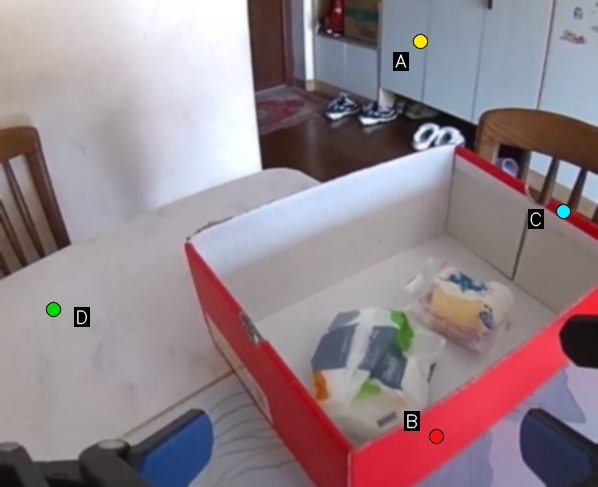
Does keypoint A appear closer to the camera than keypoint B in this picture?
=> No
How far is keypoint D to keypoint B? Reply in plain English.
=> Roughly 40.2 cm.
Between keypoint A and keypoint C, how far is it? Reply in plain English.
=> Somewhere around 212.5 cm.
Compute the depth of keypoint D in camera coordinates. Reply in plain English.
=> It's roughly 45.8 cm from the lens.
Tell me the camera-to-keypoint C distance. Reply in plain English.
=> Around 35.2 cm.
